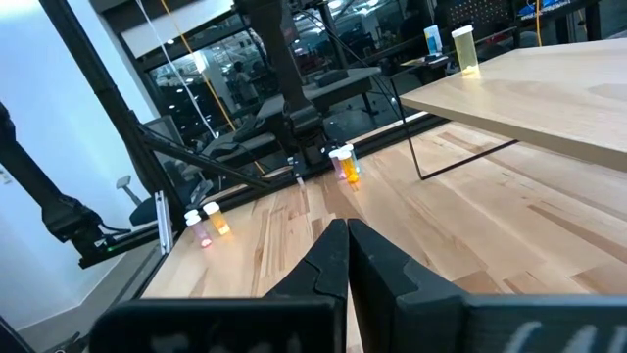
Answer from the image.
whats the distance to the white cap at (466, 28) from the gripper fingers
Use a full sentence.
The white cap at (466, 28) is located 44.1 cm from the end effector's fingertips.
